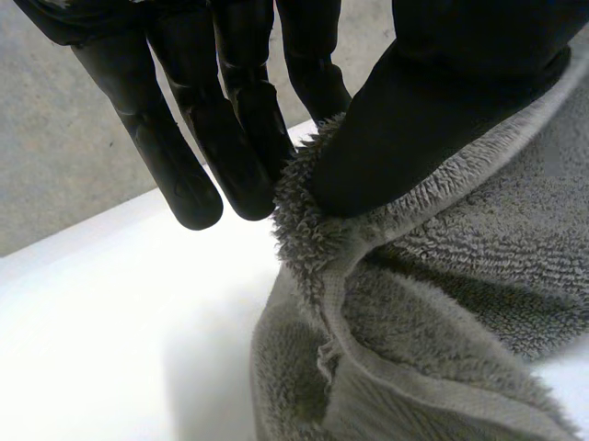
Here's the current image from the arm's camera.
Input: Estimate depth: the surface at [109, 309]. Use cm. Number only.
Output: 31.8
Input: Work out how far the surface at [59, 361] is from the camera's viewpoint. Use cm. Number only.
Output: 26.9
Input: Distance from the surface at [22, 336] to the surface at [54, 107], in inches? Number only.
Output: 15.5
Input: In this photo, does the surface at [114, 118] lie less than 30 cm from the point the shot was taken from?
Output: No
